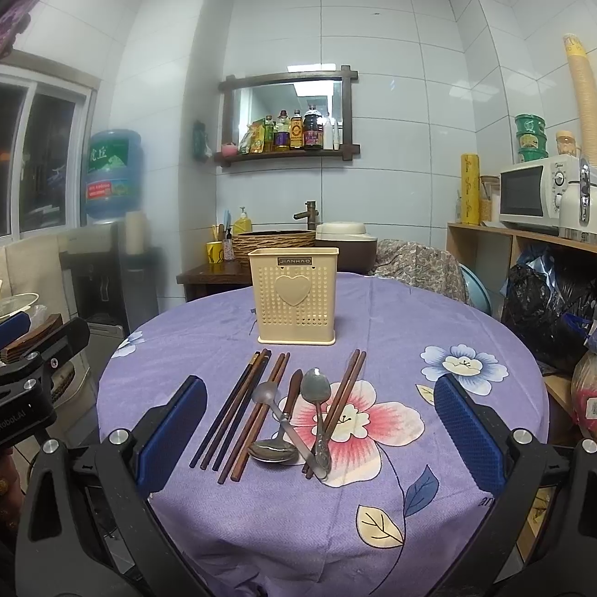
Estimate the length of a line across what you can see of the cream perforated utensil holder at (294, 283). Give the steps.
Real size ≈ 13.0 cm
Edge pixels: (254, 296), (335, 296)
Size in pixels = 335 − 254 = 81 px
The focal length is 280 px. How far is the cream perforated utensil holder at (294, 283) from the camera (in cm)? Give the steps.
Distance = focal length × real size ÷ size in pixels = 280 × 13.0 ÷ 81 = 44.9 cm
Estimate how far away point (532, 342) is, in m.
0.645
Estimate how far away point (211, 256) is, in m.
1.332
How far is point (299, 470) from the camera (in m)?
0.220
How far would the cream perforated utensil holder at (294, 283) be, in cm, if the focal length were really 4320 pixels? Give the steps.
Distance = focal length × real size ÷ size in pixels = 4320 × 13.0 ÷ 81 = 693.3 cm
